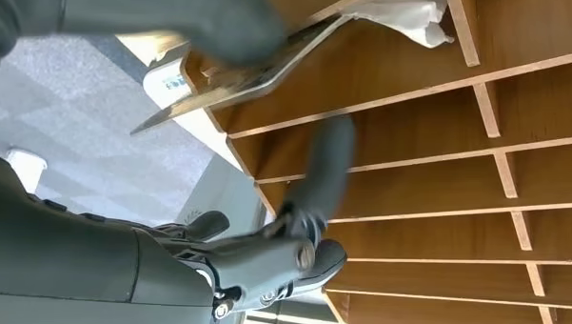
camera to the spot at pixel (563, 165) distance pls
5.4 in
camera to the spot at pixel (495, 54) distance pls
4.5 in
camera to the spot at pixel (450, 148) distance pls
5.3 in
camera to the spot at pixel (453, 66) distance pls
4.7 in
camera to the spot at pixel (433, 66) distance pls
4.9 in
